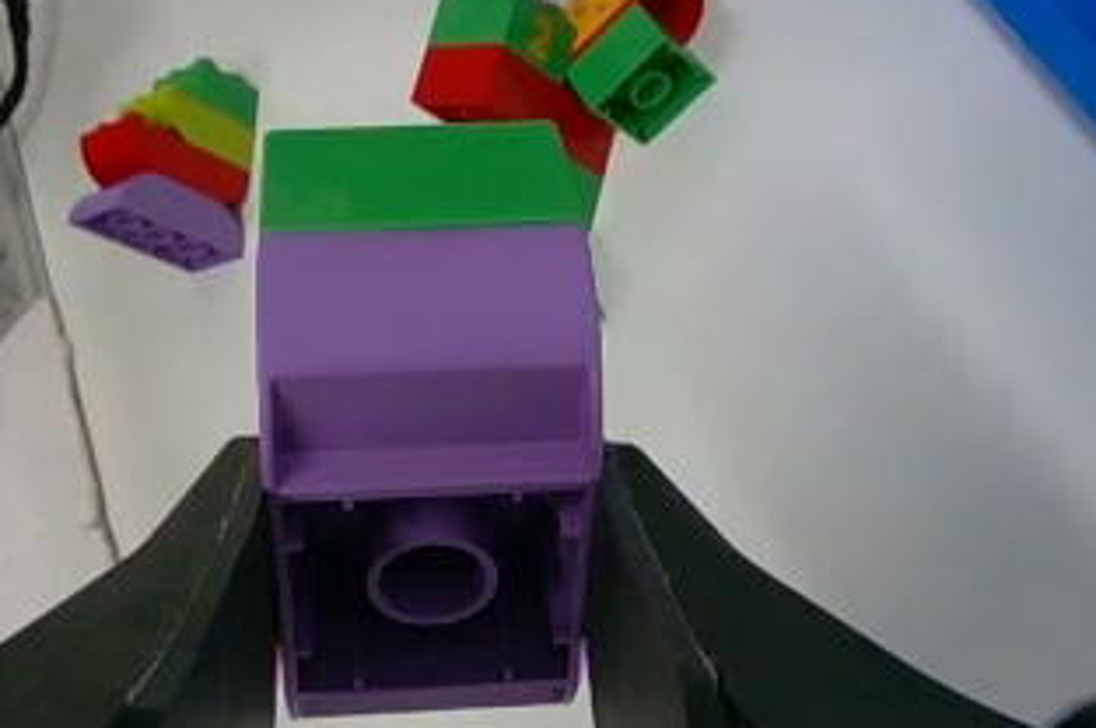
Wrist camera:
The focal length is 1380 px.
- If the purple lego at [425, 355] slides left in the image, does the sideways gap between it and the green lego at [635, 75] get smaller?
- No.
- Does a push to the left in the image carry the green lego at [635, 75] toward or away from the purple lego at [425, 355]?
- Toward.
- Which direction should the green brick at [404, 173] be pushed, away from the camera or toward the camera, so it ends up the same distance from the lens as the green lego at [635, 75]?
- Away from the camera.
